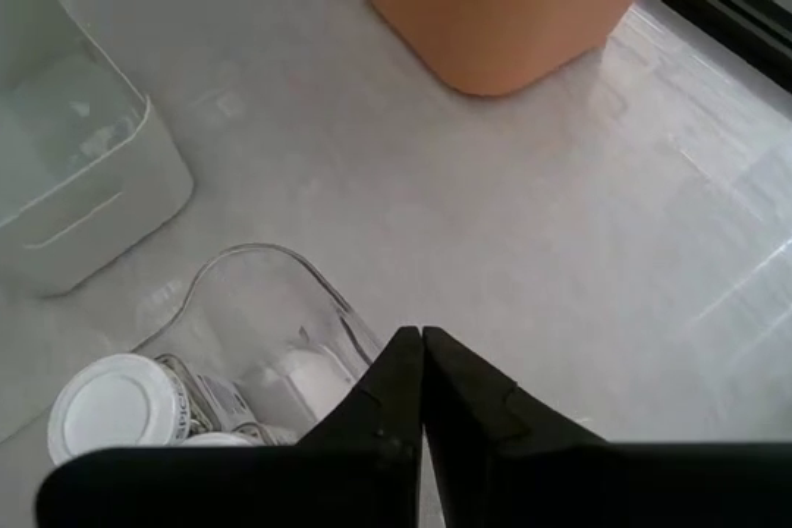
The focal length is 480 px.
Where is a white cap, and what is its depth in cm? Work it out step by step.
Position in the image: (122, 404)
Opposite edges: (50, 415), (184, 392)
Span in pixels = sqrt((184 - 50)^2 + (415 - 392)^2) = 136 px
True span: about 4.5 cm
Depth = focal length * true span / span in pixels = 480 * 4.5 / 136 = 15.9 cm
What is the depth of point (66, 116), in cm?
35.7
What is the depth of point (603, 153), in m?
0.32
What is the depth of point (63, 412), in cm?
16.3
